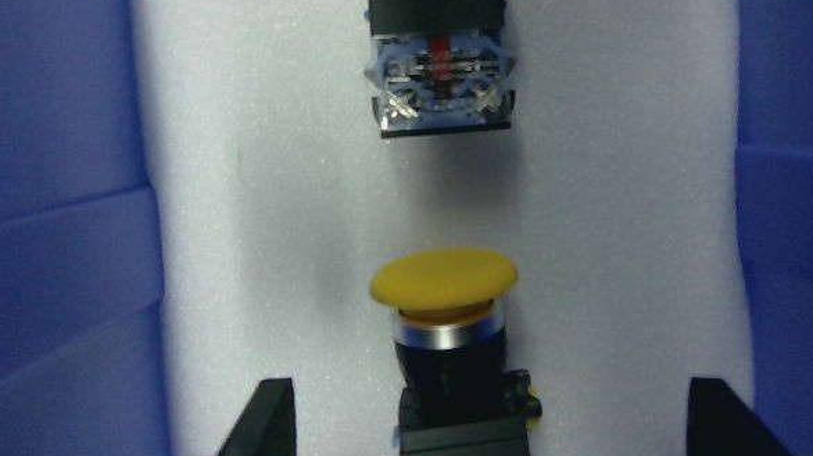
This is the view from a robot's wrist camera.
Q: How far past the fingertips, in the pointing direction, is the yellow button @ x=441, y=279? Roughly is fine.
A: 8 mm
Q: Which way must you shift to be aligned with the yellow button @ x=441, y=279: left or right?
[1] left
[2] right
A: [1]
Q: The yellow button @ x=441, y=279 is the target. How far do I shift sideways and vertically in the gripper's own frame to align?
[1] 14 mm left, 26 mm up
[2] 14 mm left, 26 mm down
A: [1]
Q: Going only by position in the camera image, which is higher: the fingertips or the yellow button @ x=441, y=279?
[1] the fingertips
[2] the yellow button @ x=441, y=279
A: [2]
